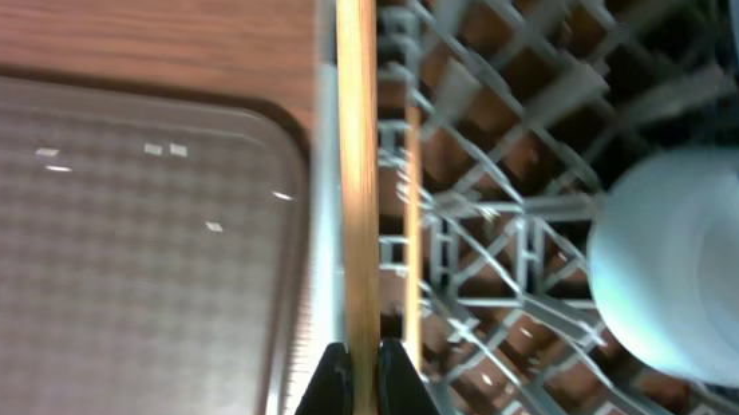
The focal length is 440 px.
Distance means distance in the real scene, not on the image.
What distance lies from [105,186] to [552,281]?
279 millimetres

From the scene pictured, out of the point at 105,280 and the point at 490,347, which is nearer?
the point at 490,347

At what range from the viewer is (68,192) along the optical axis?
0.273 meters

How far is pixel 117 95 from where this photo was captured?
275 millimetres

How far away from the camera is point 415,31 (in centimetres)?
25.8

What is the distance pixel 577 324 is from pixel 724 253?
0.062 m

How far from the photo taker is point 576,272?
0.255 metres

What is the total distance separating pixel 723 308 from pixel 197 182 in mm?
273

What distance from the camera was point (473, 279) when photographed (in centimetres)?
25.4

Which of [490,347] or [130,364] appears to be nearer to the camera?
[490,347]

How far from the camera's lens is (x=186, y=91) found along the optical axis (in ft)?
0.909

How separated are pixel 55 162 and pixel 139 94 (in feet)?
0.226

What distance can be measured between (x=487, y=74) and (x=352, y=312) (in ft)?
0.693

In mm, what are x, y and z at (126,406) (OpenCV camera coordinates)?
(-151, 124, 266)

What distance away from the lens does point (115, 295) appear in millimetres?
269

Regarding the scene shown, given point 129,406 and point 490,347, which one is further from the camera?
point 129,406

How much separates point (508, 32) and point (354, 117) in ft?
0.727

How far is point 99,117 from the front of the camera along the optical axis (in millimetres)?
275

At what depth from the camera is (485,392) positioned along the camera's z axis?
0.854ft

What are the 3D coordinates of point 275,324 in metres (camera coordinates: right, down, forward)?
(-0.058, 0.072, 0.265)

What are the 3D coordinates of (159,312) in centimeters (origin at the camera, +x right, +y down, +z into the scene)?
(-13.0, 6.6, 26.8)
